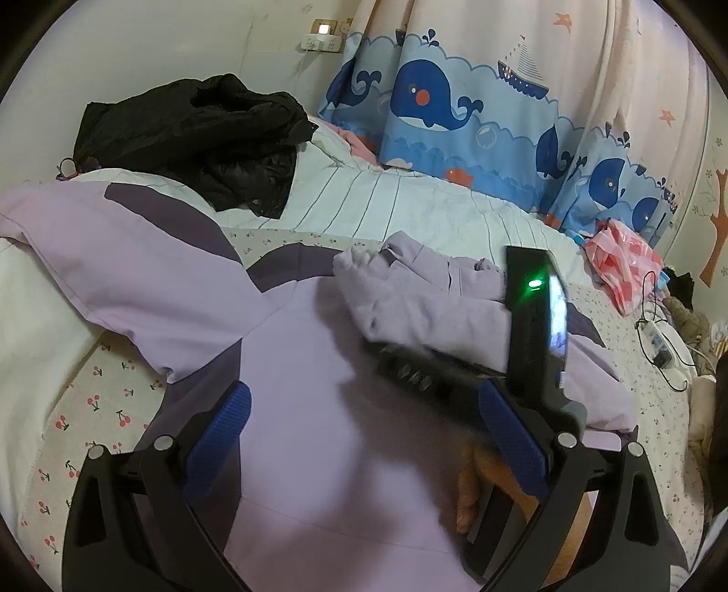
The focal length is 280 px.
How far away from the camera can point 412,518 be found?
15.5cm

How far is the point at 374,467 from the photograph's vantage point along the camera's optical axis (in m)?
0.181

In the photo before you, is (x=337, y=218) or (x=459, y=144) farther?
(x=459, y=144)

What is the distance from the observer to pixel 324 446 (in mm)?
186

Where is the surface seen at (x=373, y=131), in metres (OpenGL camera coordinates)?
(0.032, 0.585, -0.822)

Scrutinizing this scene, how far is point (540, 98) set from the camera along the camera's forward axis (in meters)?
0.622

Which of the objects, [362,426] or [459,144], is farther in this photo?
[459,144]

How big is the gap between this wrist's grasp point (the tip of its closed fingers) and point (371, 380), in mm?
106

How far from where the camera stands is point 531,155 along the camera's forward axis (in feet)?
2.514

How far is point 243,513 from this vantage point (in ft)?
0.431

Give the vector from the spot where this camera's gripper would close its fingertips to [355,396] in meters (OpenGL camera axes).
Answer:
(-0.007, -0.040, -0.089)

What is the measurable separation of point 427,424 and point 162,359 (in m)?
0.216

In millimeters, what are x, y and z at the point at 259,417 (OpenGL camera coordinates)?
(-78, -84, -187)

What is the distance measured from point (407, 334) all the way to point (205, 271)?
0.185 metres

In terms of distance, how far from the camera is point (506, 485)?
12.3 cm

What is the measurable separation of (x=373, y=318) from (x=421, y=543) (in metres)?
0.186

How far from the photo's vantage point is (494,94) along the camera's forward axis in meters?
0.651

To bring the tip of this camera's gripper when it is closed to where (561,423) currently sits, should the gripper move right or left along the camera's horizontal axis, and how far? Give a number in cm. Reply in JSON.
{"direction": "right", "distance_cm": 8.9}

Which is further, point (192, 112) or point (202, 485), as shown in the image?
point (192, 112)

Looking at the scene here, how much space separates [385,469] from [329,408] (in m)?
0.064

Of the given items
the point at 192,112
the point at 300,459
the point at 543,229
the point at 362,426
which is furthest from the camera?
the point at 543,229

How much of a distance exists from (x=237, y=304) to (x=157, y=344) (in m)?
0.081

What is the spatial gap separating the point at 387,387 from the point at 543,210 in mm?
1059

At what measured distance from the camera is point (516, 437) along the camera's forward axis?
0.075 meters

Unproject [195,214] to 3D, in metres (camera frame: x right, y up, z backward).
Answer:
(-0.210, 0.113, -0.292)

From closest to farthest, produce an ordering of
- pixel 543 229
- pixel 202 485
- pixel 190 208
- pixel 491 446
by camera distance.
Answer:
pixel 202 485, pixel 491 446, pixel 190 208, pixel 543 229

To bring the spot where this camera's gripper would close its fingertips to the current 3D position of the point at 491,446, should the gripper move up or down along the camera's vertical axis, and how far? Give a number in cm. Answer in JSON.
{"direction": "down", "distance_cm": 5.3}
